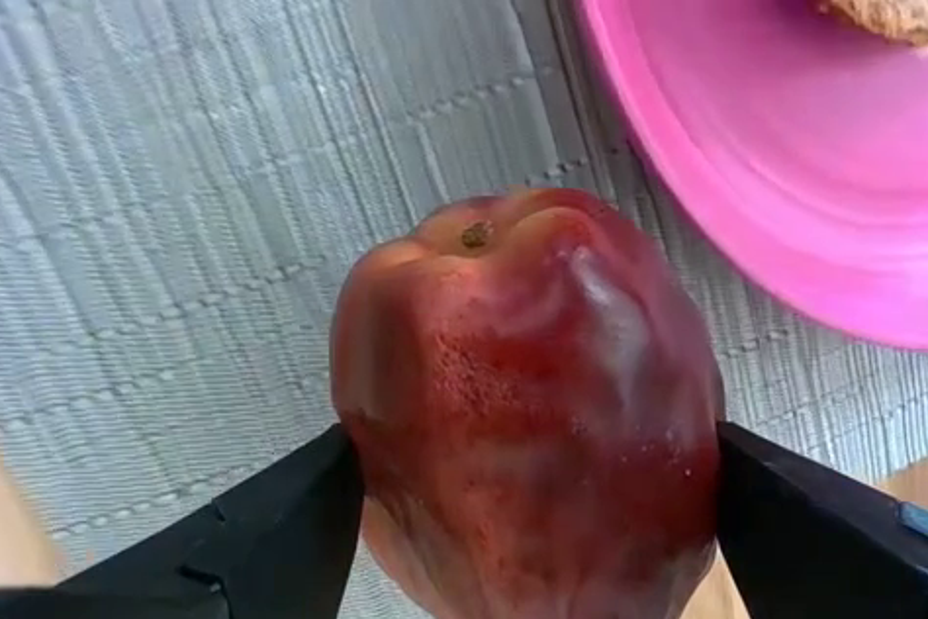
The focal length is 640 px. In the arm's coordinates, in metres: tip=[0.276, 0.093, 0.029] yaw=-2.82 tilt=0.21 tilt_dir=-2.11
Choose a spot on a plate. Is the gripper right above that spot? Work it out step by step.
Plate: at (891, 173)
Going straight down, the gripper lands at: (551, 461)
Error right in the image ≈ 0.092 m
Error up in the image ≈ 0.051 m
Image right, in the arm's axes = (cos(yaw), sin(yaw)) = (cos(-2.82), sin(-2.82)) = (-0.949, -0.316)
Image up, in the arm's axes = (-sin(yaw), cos(yaw)) = (0.316, -0.949)
Move = error right × image right + error up × image up = 0.092 × (-0.949, -0.316) + 0.051 × (0.316, -0.949) = (-0.071, -0.077) m
Goal = tip + move = (0.276, 0.093) + (-0.071, -0.077) = (0.205, 0.016) m
Distance to move = √((-0.071)² + (-0.077)²) = 0.105 m
Lined up (within 0.02 m)? 0.105 ≥ 0.02, so no
